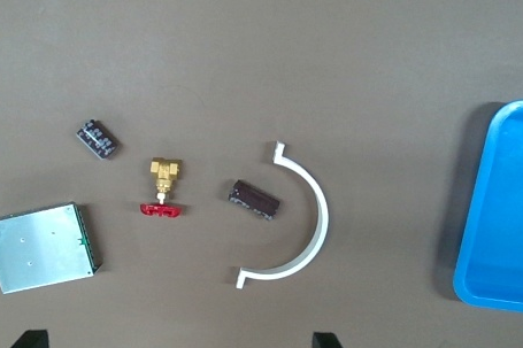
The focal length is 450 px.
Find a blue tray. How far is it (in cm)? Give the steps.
Position in the image: (515, 261)
Edge pixels: (513, 102), (513, 309)
Size in pixels = 309 - 102 = 207 px
True size ≈ 26.2 cm
Distance from the camera = focal length * true size / size in pixels = 450 * 26.2 / 207 = 57.0 cm
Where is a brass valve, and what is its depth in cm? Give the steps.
Position in the image: (164, 169)
Edge pixels: (161, 203), (166, 160)
Size in pixels = sqrt((166 - 161)^2 + (203 - 160)^2) = 43 px
True size ≈ 5.6 cm
Distance from the camera = focal length * true size / size in pixels = 450 * 5.6 / 43 = 58.6 cm
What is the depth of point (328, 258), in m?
0.599
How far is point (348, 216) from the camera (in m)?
0.587
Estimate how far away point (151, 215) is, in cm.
56.1
